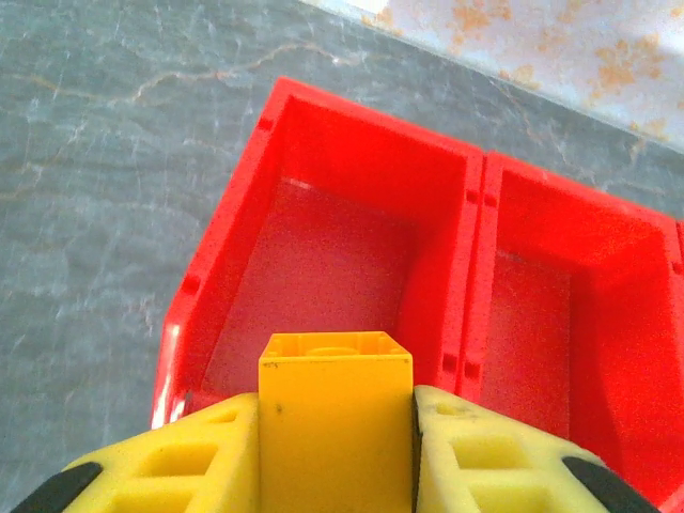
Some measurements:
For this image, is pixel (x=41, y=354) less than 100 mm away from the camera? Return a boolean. false
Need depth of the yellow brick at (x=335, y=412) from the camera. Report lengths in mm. About 83 mm from the camera.
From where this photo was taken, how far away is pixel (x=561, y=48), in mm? I'd say 372 mm.
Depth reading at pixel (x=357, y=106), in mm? The depth is 224 mm.
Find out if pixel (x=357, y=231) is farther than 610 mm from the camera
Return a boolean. false
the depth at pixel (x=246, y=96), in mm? Approximately 313 mm.
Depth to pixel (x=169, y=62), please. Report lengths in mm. Its depth is about 311 mm.
